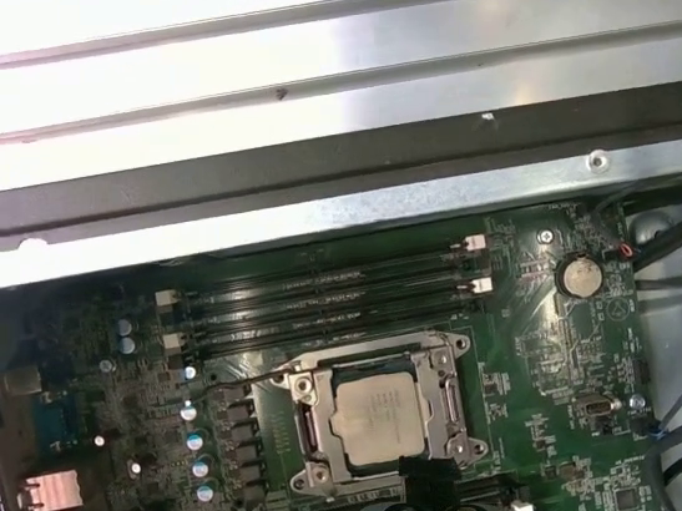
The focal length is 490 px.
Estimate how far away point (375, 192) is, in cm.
10.1
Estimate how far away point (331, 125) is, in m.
0.273
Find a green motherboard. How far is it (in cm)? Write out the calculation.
Location: (226, 393)
Edge pixels: (36, 420), (646, 370)
Apparent span = √((646 − 36)² + (420 − 370)²) = 612 px
Actual span ≈ 30.8 cm
Distance from the camera = focal length × actual span ÷ apparent span = 490 × 30.8 ÷ 612 = 24.7 cm
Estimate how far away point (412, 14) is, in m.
0.272
